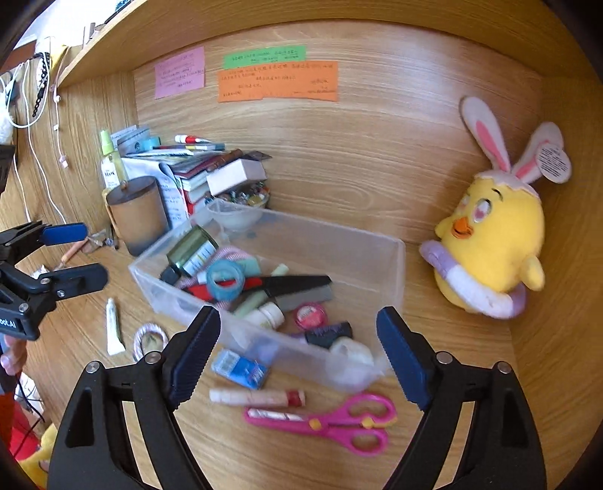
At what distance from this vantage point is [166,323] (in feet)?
0.780

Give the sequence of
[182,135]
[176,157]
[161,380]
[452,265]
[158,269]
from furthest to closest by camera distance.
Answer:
[182,135]
[176,157]
[158,269]
[452,265]
[161,380]

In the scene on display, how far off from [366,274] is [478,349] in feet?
0.600

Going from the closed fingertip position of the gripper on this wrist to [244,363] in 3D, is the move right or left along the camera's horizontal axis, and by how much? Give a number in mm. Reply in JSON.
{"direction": "left", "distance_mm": 51}

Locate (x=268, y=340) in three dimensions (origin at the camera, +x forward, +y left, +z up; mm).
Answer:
(159, 21, -66)

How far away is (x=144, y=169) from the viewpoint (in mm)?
308

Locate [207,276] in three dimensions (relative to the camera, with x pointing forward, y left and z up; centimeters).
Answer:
(21.5, 8.7, -2.5)

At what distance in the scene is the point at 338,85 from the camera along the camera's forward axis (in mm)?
268

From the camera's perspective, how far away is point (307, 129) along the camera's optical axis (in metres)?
0.326

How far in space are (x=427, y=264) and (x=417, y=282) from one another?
0.050m

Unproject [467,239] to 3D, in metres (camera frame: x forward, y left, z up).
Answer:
(0.207, -0.188, 0.011)

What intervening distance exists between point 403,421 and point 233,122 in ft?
1.570

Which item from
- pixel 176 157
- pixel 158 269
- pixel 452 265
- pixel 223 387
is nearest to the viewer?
pixel 223 387

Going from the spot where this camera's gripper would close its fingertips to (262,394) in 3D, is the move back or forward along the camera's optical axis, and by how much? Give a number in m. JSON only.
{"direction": "forward", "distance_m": 0.042}

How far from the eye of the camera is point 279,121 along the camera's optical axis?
33.1cm

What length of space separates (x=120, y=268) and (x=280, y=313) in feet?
0.953

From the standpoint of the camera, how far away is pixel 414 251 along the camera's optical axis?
35.0 centimetres

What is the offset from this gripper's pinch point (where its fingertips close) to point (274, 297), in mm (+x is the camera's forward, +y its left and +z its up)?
(121, 26, -15)

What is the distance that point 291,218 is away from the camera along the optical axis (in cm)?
28.2

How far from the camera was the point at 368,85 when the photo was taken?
25.3 centimetres

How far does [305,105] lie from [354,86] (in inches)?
3.19

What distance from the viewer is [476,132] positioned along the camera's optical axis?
210mm

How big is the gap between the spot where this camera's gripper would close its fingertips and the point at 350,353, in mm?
80

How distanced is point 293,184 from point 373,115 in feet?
0.585

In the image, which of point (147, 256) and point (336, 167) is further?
point (336, 167)

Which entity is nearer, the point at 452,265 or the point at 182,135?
the point at 452,265

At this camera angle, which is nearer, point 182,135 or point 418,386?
point 418,386
